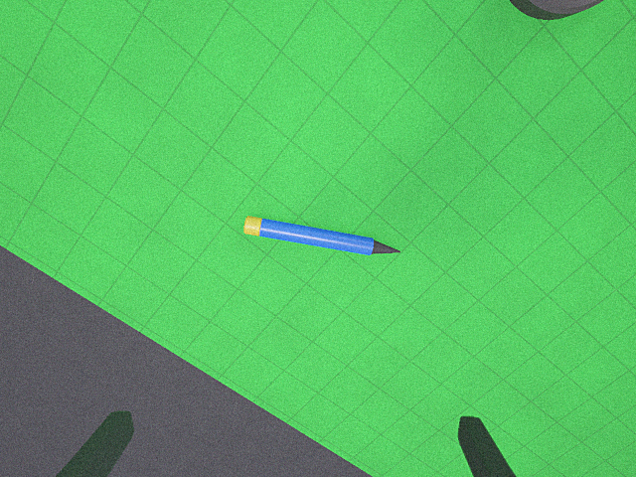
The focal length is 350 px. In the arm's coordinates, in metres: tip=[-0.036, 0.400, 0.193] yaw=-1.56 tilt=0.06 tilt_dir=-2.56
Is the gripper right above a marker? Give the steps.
Marker: pixel (315, 237)
Where the gripper would land: (308, 221)
Gap right in the image ~ 0.007 m
Gap up in the image ~ -0.009 m
Image right, in the arm's axes = (cos(yaw), sin(yaw)) = (cos(-1.56), sin(-1.56)) = (0.011, -1.000)
Image up, in the arm's axes = (-sin(yaw), cos(yaw)) = (1.000, 0.011)
Move = gap right * image right + gap up * image up = 0.007 * (0.011, -1.000) + (-0.009) * (1.000, 0.011) = (-0.009, -0.007) m
New position = tip + move = (-0.036, 0.400) + (-0.009, -0.007) = (-0.045, 0.393) m
Distance to move = sqrt((-0.009)**2 + (-0.007)**2) = 0.011 m
Lined up (within 0.02 m)? 0.011 < 0.02, so yes
